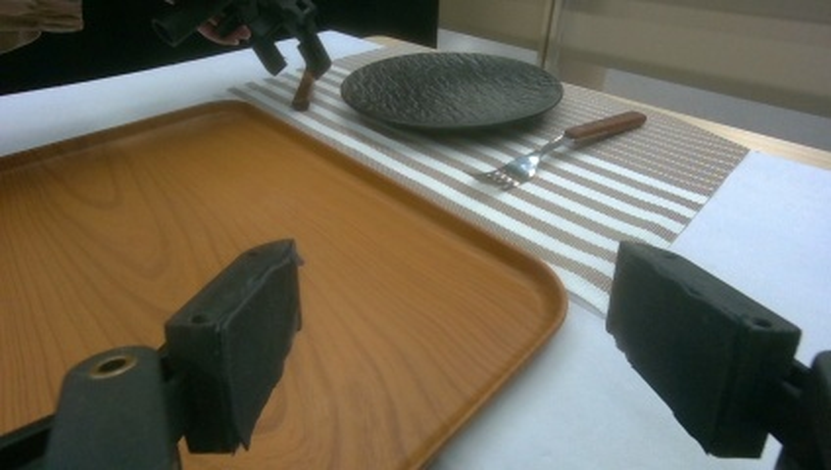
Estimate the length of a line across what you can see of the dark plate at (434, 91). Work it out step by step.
Actual span ≈ 20.3 cm
Edges: (342, 91), (561, 91)
Apparent span = 561 − 342 = 219 px
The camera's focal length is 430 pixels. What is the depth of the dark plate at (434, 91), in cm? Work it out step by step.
Depth = focal length × actual span ÷ apparent span = 430 × 20.3 ÷ 219 = 39.9 cm
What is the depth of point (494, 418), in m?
0.167
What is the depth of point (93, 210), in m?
0.276
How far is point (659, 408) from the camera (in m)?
0.170
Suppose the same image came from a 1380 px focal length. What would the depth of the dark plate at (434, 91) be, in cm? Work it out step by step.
Depth = focal length × actual span ÷ apparent span = 1380 × 20.3 ÷ 219 = 127.9 cm
